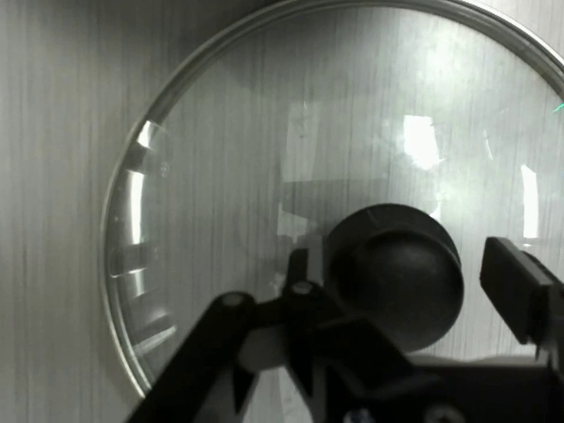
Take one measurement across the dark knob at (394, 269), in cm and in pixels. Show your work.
Actual span ≈ 5.8 cm
Edge pixels: (335, 229), (459, 313)
Span in pixels = √((459 - 335)² + (313 - 229)²) = 150 px
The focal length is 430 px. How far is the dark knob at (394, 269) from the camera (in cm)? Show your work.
Depth = focal length · actual span / span in pixels = 430 · 5.8 / 150 = 16.6 cm
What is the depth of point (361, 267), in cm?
15.9
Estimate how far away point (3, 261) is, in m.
0.204
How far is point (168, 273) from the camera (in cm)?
20.8
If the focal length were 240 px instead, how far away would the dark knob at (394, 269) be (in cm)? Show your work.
Depth = focal length · actual span / span in pixels = 240 · 5.8 / 150 = 9.3 cm
